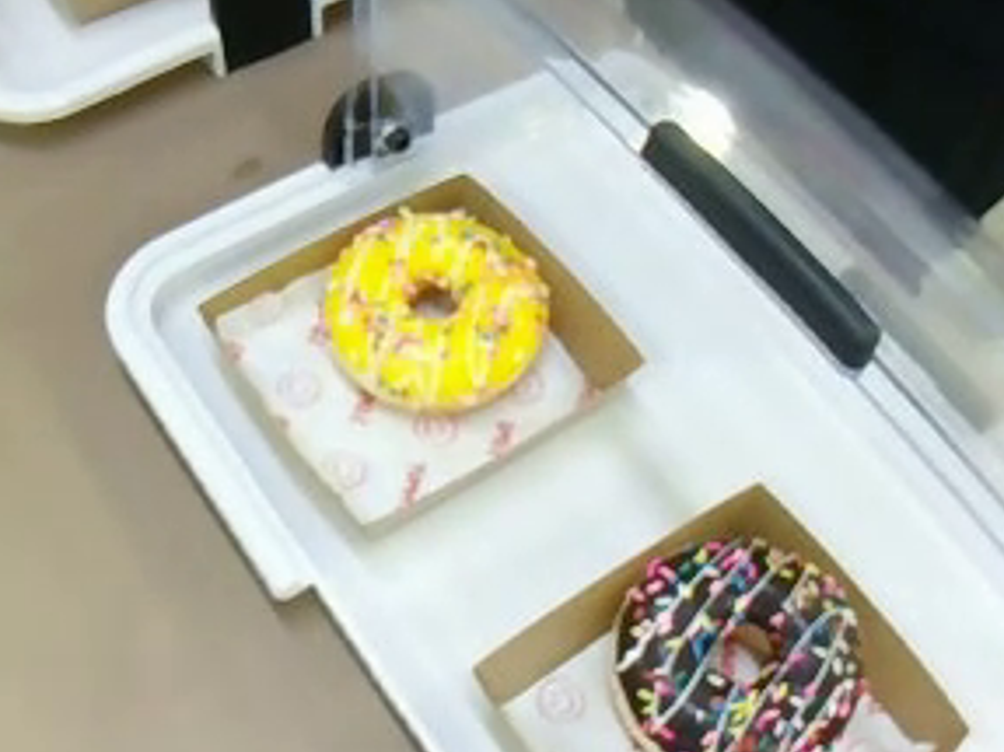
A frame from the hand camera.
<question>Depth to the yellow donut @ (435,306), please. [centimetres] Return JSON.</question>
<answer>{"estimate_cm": 52.7}</answer>
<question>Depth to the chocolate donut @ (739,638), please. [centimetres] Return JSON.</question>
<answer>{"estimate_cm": 44.8}</answer>
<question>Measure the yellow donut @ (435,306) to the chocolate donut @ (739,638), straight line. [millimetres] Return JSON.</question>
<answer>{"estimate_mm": 188}</answer>
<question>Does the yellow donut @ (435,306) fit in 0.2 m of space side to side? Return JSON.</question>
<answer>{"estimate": true}</answer>
